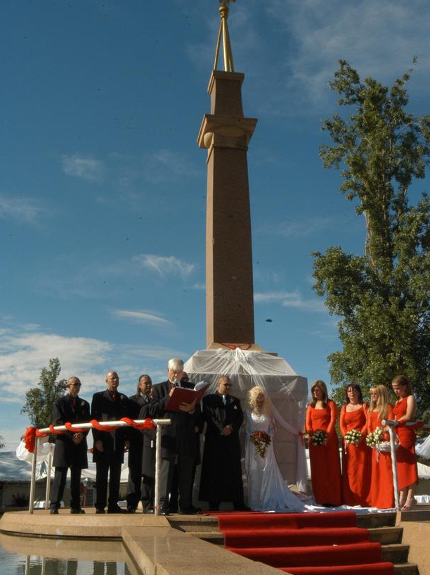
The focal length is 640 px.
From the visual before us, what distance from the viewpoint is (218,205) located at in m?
12.5

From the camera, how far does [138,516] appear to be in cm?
734

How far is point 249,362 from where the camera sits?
34.7 ft

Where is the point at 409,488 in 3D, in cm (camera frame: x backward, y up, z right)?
(-844, -263, 255)

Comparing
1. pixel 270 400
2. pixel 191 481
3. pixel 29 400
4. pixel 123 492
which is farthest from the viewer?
pixel 29 400

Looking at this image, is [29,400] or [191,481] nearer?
[191,481]

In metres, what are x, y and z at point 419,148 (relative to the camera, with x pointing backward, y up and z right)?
(-23.62, 5.10, 7.52)

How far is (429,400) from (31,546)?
16388mm

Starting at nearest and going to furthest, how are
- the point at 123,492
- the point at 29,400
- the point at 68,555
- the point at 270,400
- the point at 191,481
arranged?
the point at 68,555 < the point at 191,481 < the point at 270,400 < the point at 123,492 < the point at 29,400

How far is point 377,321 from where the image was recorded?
68.8 ft

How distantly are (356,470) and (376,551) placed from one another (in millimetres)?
2665

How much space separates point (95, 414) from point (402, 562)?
4.46m

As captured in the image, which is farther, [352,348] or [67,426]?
[352,348]

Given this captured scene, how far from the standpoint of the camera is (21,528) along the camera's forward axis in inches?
344

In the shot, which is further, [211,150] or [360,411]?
[211,150]

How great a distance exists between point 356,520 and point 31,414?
92.8 feet

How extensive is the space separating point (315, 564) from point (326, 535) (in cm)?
57

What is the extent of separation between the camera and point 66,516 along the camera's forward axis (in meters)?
8.01

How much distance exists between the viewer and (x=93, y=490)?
2833cm

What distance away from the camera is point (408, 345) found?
812 inches

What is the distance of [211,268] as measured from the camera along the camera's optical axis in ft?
39.9

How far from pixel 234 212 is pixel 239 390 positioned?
3926 millimetres

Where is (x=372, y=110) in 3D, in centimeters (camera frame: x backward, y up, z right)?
(-2398, 660, 588)
